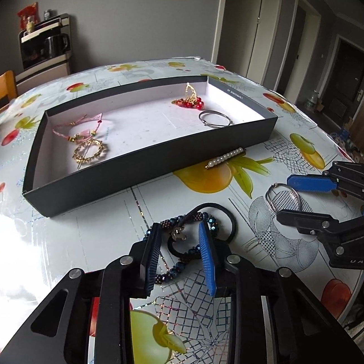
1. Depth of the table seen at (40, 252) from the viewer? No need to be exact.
approximately 10 cm
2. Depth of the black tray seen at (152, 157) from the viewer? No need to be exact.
approximately 14 cm
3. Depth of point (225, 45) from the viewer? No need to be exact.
approximately 156 cm
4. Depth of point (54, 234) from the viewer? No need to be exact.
approximately 12 cm
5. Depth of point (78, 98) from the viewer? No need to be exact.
approximately 20 cm
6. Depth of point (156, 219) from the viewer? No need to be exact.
approximately 14 cm
